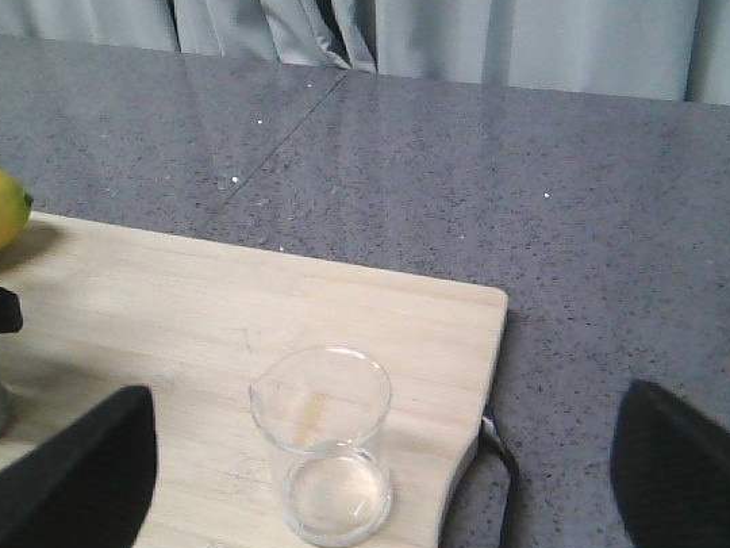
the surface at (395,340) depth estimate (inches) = 13.3
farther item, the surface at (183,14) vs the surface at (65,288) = surface at (183,14)
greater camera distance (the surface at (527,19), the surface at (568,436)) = surface at (527,19)
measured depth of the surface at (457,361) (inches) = 12.7
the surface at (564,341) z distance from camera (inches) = 13.9
